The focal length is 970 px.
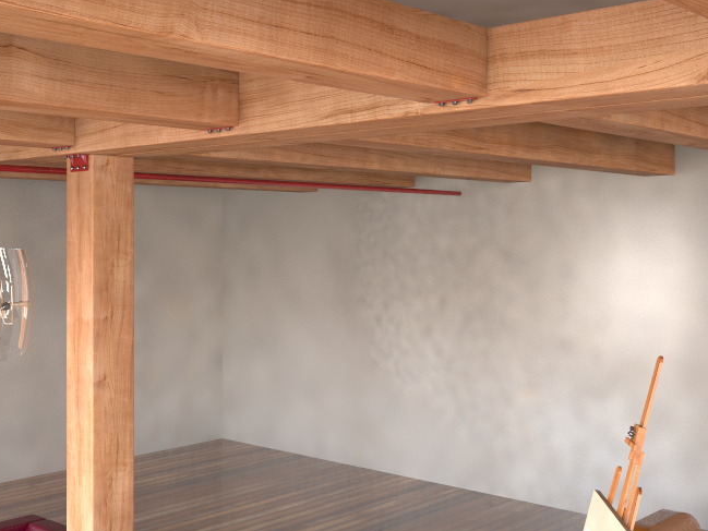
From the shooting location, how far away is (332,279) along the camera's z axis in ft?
36.7

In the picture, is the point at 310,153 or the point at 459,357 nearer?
the point at 310,153

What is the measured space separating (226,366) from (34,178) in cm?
446

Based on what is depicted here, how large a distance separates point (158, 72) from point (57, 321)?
707 centimetres

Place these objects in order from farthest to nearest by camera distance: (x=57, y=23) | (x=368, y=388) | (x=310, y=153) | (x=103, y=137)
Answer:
1. (x=368, y=388)
2. (x=310, y=153)
3. (x=103, y=137)
4. (x=57, y=23)

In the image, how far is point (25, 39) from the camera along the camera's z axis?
3.88 meters

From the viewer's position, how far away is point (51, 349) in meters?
10.8

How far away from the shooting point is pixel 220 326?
1254 cm

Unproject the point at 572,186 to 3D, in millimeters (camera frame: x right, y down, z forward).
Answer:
(2057, -741, 9028)

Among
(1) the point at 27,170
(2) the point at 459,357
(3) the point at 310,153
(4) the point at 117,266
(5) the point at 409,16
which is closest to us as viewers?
(5) the point at 409,16

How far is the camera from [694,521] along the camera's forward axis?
648cm

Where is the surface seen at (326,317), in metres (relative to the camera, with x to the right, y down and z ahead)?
(-0.31, 0.61, 11.28)

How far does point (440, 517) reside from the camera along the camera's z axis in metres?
8.98

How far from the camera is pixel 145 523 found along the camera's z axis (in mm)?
8876

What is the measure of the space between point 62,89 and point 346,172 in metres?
5.64

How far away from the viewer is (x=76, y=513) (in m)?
5.97

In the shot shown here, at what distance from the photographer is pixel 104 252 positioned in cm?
587

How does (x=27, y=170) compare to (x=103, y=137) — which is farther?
(x=27, y=170)

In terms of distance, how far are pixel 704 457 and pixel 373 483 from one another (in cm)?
349

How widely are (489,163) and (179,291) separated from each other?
16.0 feet

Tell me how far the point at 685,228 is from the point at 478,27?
524 centimetres

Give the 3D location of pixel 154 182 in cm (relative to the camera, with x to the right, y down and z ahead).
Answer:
(-198, -83, 964)
